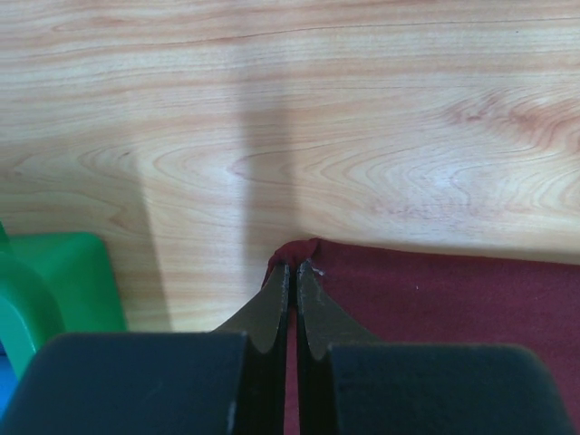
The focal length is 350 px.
closer one? point column 376, row 34 / point column 91, row 165
point column 376, row 34
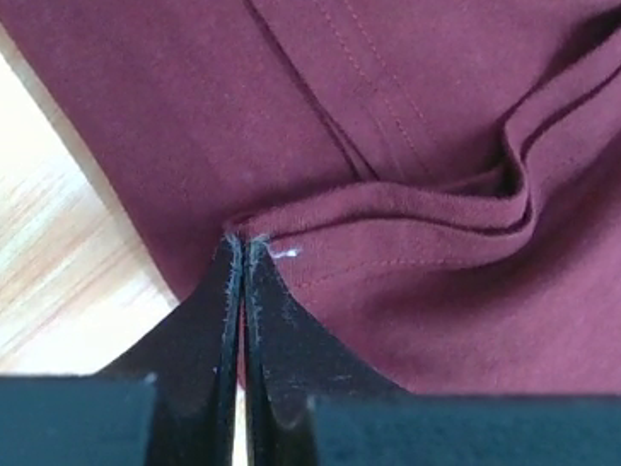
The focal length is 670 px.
closer one? point column 507, row 320 / point column 150, row 57
point column 150, row 57
